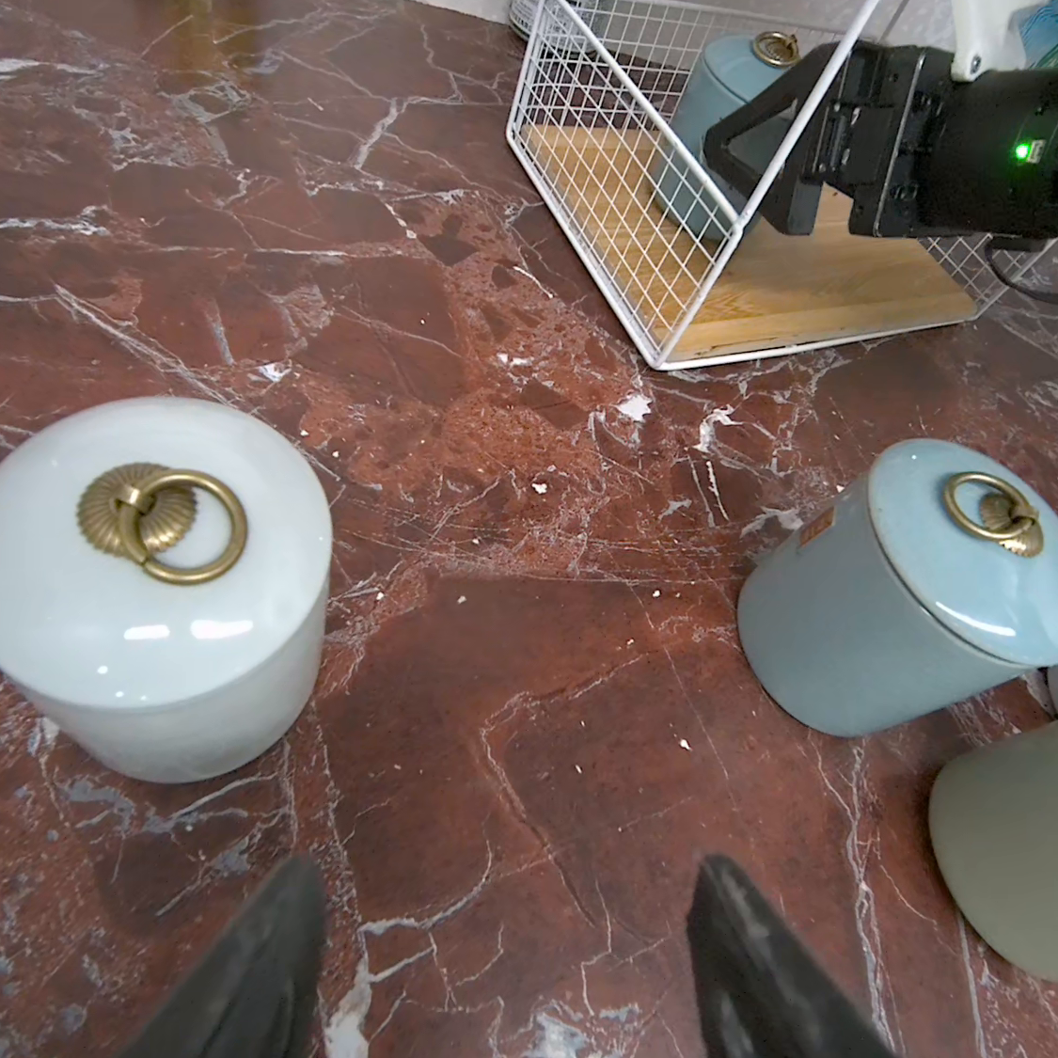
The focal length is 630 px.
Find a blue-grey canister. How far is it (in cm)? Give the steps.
Location: (927, 590)
Opposite edges: (864, 476), (951, 704)
Size in the image = sqrt((951 - 864)**2 + (704 - 476)**2) = 244 px
Physical size ~ 7.7 cm
Depth = focal length * physical size / size in the image = 630 * 7.7 / 244 = 19.9 cm
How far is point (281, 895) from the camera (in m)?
0.084
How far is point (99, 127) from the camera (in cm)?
31.5
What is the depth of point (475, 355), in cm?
30.8
